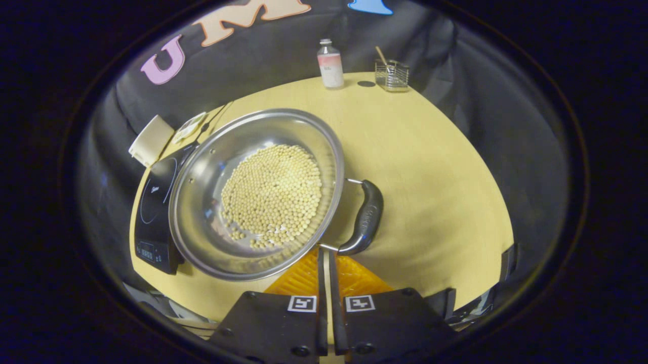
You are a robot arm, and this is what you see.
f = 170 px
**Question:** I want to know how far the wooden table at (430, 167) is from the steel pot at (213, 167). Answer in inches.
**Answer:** Around 15.3 inches.

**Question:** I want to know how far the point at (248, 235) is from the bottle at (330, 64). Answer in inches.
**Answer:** Around 18.6 inches.

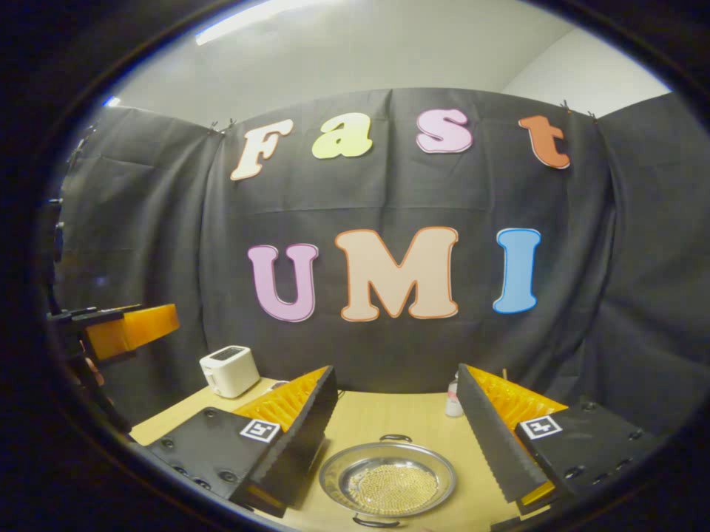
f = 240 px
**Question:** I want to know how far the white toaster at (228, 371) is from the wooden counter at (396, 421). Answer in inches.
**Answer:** Around 22.5 inches.

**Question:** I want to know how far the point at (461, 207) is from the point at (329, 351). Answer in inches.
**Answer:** Around 27.3 inches.

